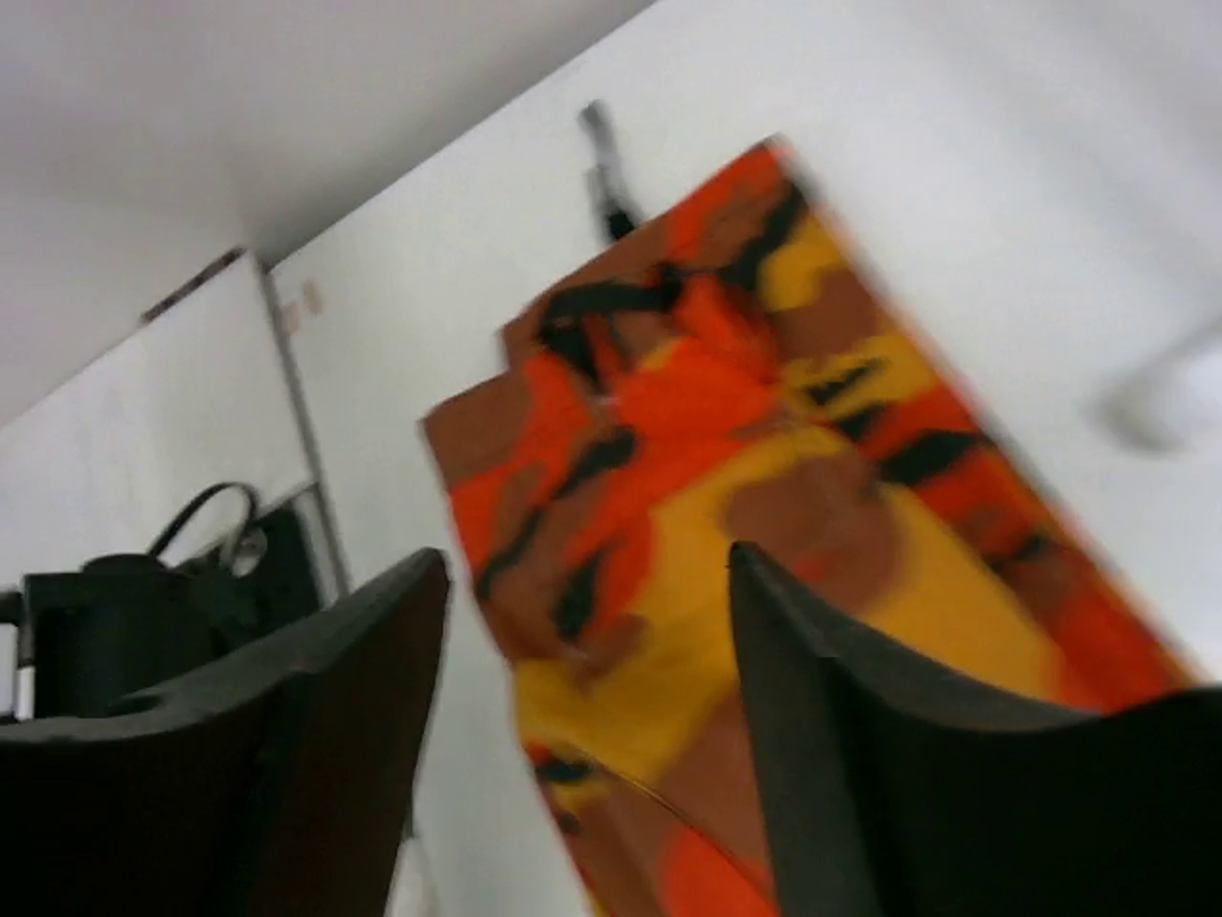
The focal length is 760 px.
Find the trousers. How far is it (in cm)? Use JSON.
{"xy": [764, 478], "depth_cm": 30.9}
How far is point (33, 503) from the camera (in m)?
0.54
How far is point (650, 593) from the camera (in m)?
0.31
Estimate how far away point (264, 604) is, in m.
0.43
